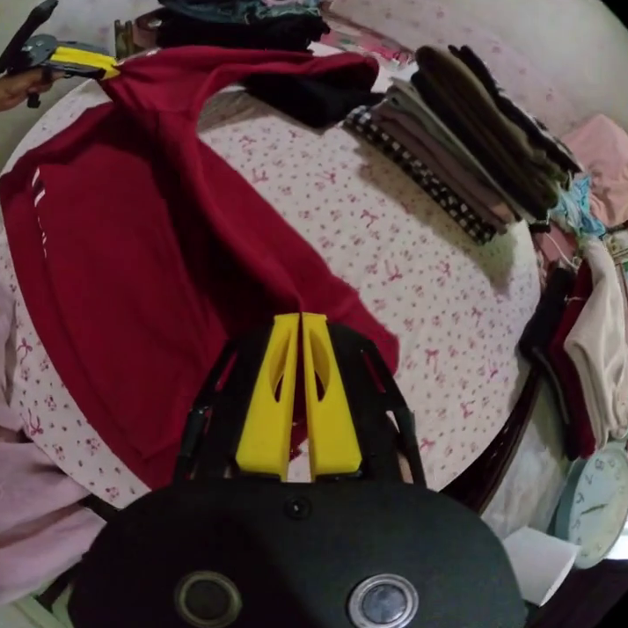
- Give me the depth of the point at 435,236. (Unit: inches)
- In this image, the depth of the point at 435,236 is roughly 16.9 inches.
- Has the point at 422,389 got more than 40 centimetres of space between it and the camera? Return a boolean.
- false
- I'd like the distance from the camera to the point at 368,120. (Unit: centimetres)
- The z-distance from the camera to the point at 368,120 is 42.6 centimetres.
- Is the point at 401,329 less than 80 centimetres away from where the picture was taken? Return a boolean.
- true
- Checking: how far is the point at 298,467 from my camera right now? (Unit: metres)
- The distance between the lens and the point at 298,467 is 0.258 metres.
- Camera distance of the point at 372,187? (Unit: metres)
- The point at 372,187 appears at a camera distance of 0.419 metres.
